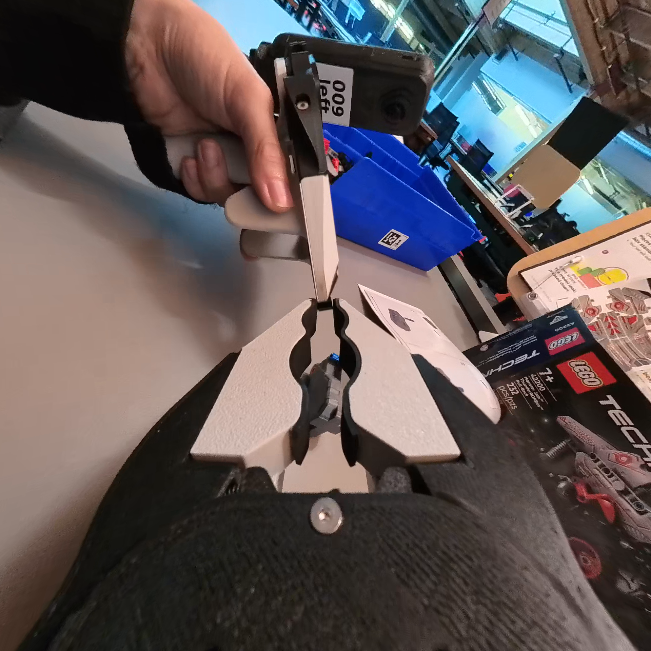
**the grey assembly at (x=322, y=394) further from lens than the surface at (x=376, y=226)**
No.

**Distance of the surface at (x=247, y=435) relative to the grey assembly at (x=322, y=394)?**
Best guess: 110 millimeters.

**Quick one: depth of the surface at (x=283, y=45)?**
Approximately 180 millimeters.

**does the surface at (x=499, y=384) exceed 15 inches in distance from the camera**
No.

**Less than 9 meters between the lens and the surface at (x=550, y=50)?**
Yes.

